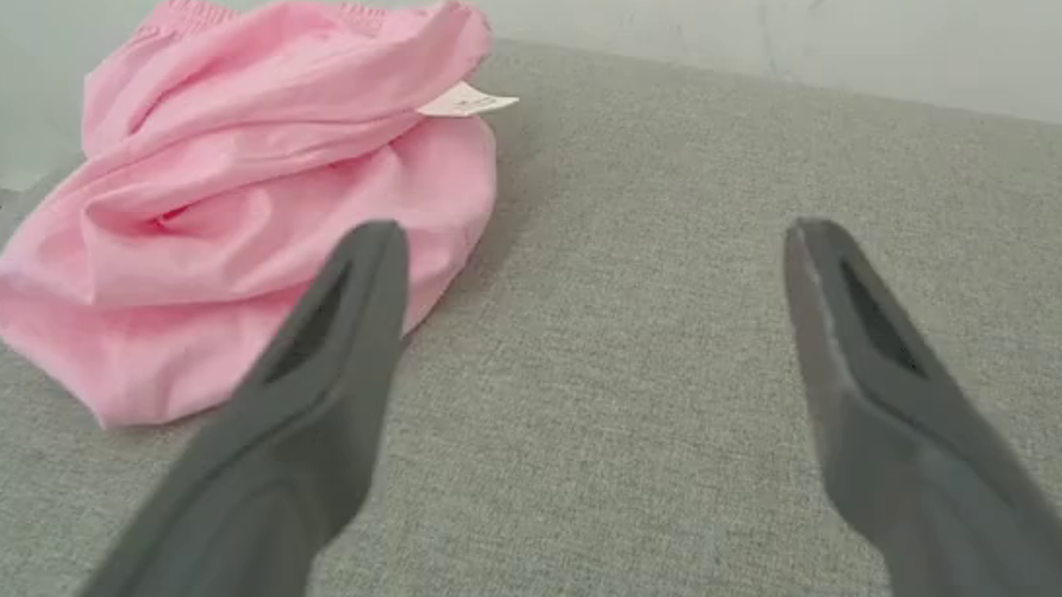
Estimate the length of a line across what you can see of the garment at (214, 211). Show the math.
Actual span ≈ 13.8 cm
Edge pixels: (32, 211), (489, 211)
Span in the image = 489 - 32 = 457 px
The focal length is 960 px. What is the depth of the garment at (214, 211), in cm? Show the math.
Depth = focal length × actual span / span in the image = 960 × 13.8 / 457 = 29.0 cm
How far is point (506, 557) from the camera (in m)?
0.245
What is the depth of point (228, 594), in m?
0.066
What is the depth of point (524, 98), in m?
0.464
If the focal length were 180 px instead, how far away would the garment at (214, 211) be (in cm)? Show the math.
Depth = focal length × actual span / span in the image = 180 × 13.8 / 457 = 5.4 cm
